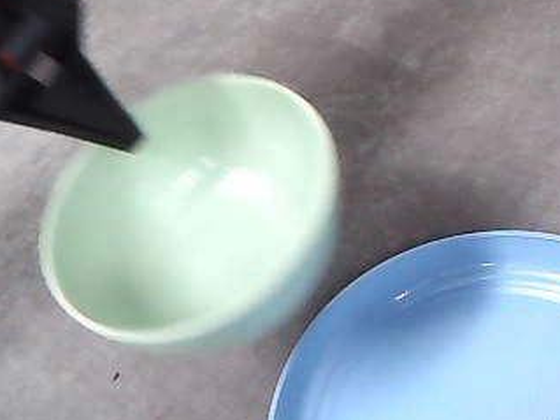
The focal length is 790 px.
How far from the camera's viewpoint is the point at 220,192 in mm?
413

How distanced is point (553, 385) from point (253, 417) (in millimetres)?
146

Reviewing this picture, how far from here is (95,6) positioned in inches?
27.62

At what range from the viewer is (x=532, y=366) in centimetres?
36.3

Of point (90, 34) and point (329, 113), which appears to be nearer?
point (329, 113)

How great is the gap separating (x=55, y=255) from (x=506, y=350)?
21.5 centimetres

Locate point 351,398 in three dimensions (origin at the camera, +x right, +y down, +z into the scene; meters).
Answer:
(0.035, 0.092, 0.381)

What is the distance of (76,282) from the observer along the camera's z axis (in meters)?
0.363

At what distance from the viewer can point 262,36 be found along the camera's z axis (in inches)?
23.31

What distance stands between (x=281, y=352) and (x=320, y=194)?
4.61 inches

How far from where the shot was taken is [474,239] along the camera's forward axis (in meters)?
0.390

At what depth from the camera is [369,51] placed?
0.541 m

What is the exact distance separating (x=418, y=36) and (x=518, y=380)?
25.8 centimetres

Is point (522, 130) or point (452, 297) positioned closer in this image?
point (452, 297)

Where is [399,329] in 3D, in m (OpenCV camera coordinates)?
(0.060, 0.060, 0.393)

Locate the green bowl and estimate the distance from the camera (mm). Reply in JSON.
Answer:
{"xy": [193, 217], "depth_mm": 413}

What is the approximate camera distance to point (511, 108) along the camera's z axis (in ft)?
1.532

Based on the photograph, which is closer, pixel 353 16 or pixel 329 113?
pixel 329 113
